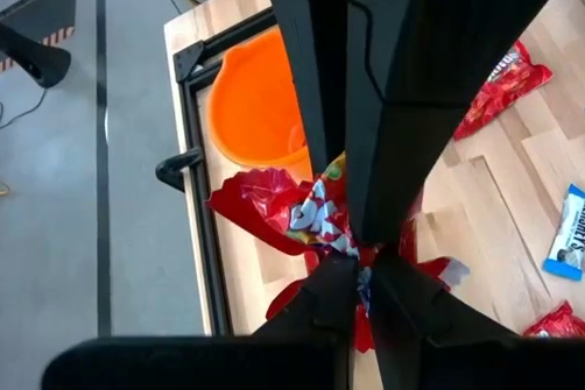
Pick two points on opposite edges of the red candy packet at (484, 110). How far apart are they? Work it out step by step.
Physical size ≈ 12.0 cm
Opposite edges: (457, 139), (530, 63)
Size in the image = sqrt((530 - 457)^2 + (139 - 63)^2) = 105 px
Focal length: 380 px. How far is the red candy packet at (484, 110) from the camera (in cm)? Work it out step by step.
Depth = focal length * physical size / size in the image = 380 * 12.0 / 105 = 43.4 cm
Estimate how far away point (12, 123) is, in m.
2.308
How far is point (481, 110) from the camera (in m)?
0.445
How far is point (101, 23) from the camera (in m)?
2.312
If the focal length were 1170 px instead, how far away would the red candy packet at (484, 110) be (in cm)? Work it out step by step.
Depth = focal length * physical size / size in the image = 1170 * 12.0 / 105 = 133.7 cm
